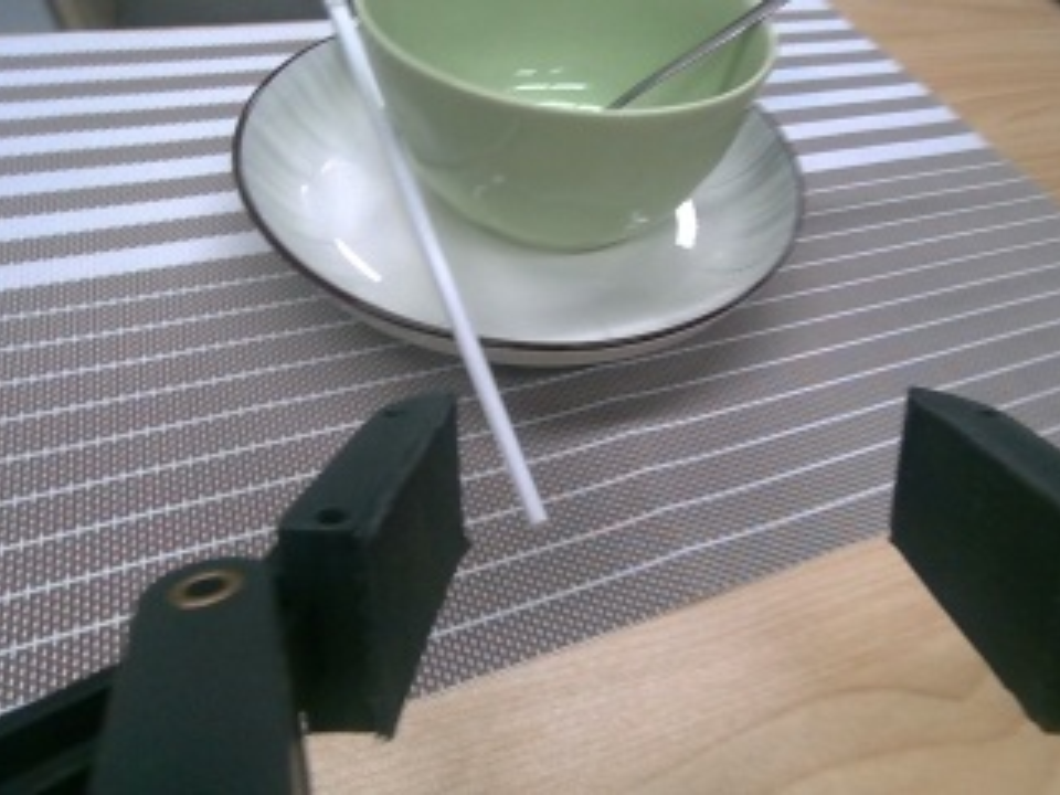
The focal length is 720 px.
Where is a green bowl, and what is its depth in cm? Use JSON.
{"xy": [564, 173], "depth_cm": 19.0}
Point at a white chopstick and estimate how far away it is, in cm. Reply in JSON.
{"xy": [501, 432], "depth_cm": 15.8}
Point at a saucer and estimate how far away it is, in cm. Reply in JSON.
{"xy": [564, 306], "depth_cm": 22.5}
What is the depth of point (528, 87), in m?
0.26
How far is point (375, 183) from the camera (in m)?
0.25
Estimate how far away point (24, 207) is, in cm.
23.0
